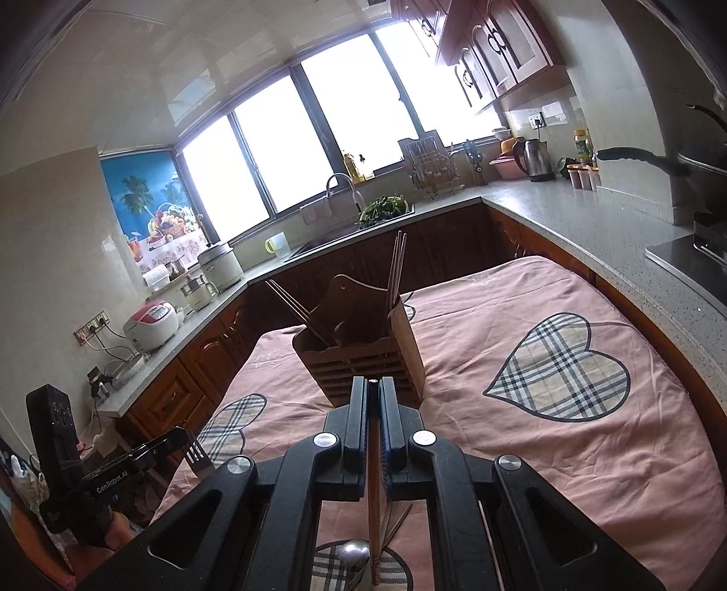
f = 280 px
Using depth, how far is the surface at (497, 337) from the surface at (361, 139) (cm)? Digits only. 191
So which is further, the surface at (485, 172) or the surface at (361, 139)? surface at (361, 139)
Who's farther from the camera here, the surface at (281, 322) or the surface at (457, 313)? surface at (281, 322)
i need the depth for the surface at (470, 174)
Measure in cm. Digits only. 149
From where this photo was taken, how far away is the surface at (276, 262) (cm)? Digits only. 174
Estimate, in the real 3D scene, the distance from the surface at (485, 172) to the surface at (281, 322). Measure in cm. Digits only. 159
Has the surface at (497, 337) got more than 19 cm of space between it and the camera? Yes or no? Yes
